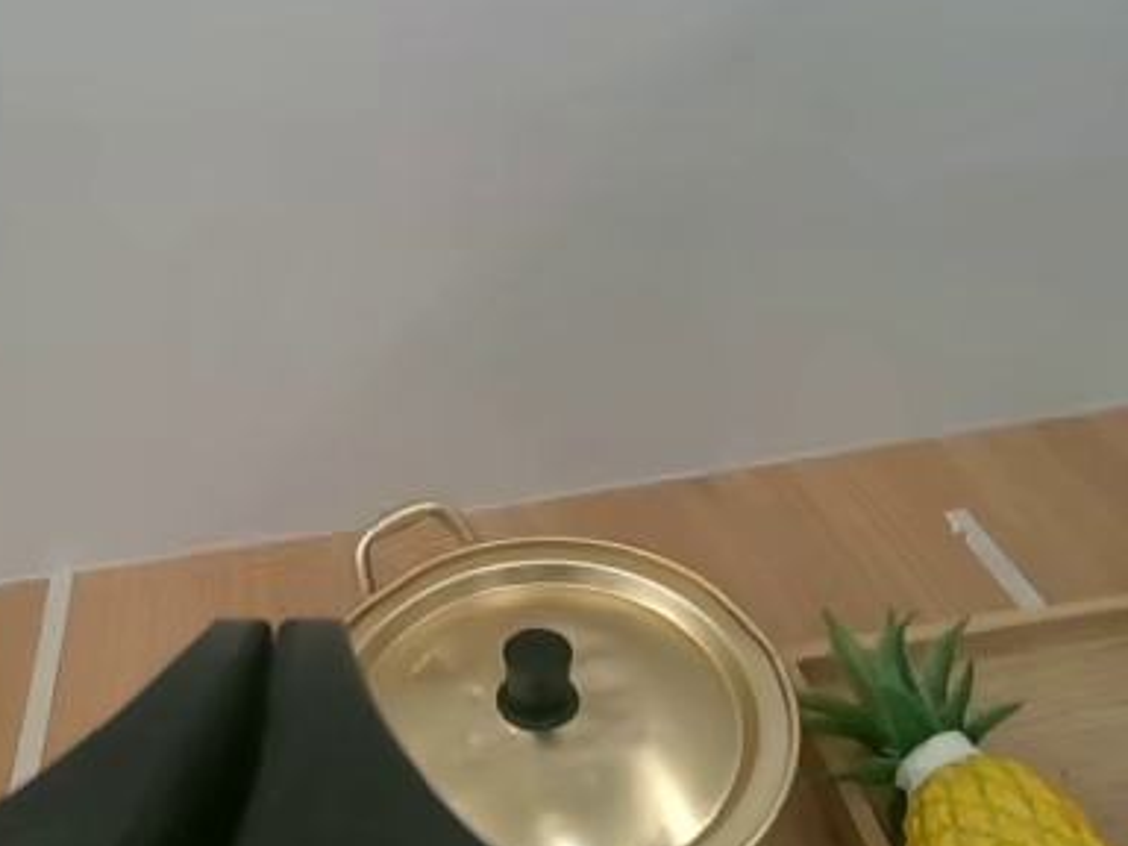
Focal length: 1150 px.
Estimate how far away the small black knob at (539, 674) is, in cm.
38.3
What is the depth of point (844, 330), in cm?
56.8
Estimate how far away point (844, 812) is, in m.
0.406
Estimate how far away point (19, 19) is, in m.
0.444
